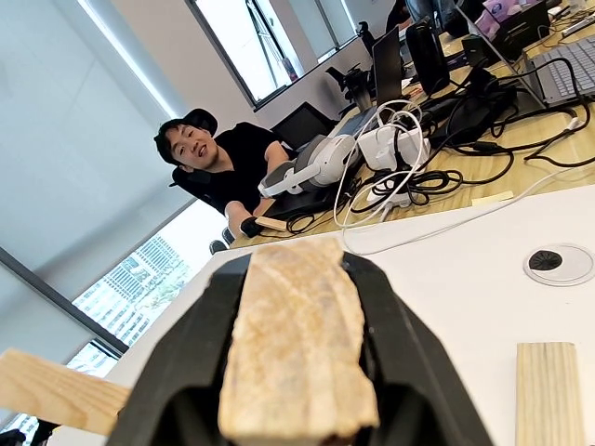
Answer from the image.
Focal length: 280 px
the point at (581, 180) depth estimate (mm): 346
the point at (577, 416) depth estimate (mm): 173
the point at (417, 170) depth estimate (mm): 521
the point at (461, 383) depth estimate (mm): 58
the point at (275, 209) depth estimate (mm): 800
the point at (48, 260) depth estimate (mm): 1300
